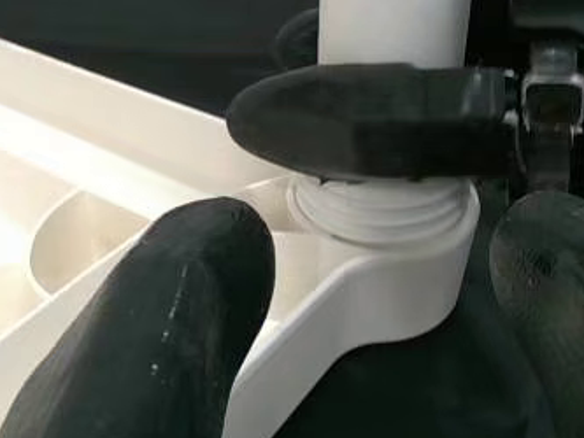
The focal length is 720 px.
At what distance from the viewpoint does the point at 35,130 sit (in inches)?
10.25

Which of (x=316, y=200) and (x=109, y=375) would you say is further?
(x=316, y=200)

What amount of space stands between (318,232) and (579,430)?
12.0 centimetres

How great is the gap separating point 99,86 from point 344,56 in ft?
0.356

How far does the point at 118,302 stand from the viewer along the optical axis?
70mm

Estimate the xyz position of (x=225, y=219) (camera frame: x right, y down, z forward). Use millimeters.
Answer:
(-8, 0, 92)

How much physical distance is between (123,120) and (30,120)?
49mm

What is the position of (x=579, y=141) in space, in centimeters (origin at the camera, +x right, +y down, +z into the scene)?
(5.9, -1.6, 14.2)

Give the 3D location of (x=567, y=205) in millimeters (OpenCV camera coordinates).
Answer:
(35, -2, 89)

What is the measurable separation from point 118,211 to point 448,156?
0.381ft

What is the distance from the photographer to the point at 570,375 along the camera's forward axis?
7.2 centimetres

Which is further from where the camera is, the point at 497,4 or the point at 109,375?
the point at 497,4

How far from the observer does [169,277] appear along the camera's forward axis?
0.074 metres

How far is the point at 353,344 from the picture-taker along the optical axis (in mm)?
204

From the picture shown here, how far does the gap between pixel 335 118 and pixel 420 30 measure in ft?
0.088

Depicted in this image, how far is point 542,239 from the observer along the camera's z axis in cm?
8.5

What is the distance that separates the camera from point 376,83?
14.8cm

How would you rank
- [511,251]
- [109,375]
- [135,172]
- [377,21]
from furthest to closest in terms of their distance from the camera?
[135,172] > [377,21] > [511,251] > [109,375]

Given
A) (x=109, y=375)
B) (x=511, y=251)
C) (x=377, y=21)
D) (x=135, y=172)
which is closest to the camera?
(x=109, y=375)

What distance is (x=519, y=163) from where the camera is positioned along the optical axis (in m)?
0.144

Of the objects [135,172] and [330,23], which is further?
[135,172]

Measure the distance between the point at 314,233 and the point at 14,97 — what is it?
0.474 ft

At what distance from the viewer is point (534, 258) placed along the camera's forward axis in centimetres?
8.6
